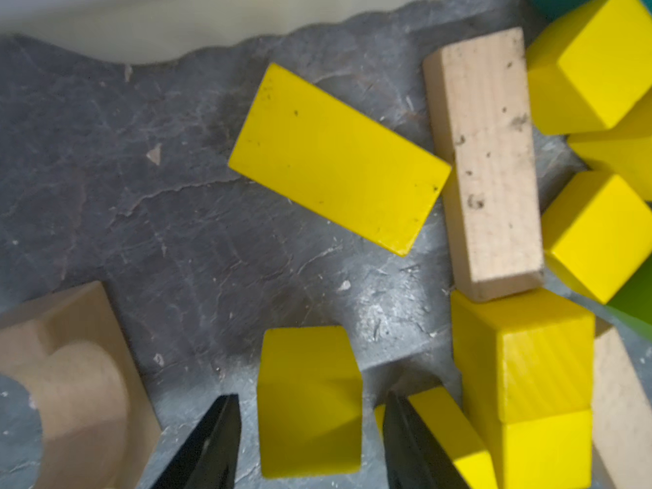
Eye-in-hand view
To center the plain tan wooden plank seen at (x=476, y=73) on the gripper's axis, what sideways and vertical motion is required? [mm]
right by 48 / up by 83

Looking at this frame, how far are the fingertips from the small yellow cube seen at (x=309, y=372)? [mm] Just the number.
15

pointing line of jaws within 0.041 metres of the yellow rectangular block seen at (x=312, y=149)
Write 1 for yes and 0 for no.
0

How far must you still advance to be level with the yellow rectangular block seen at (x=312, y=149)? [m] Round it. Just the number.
0.03

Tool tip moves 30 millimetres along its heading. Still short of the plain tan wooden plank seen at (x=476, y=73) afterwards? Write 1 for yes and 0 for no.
1

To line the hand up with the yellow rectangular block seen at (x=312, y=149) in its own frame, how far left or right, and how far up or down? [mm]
right by 1 / up by 65

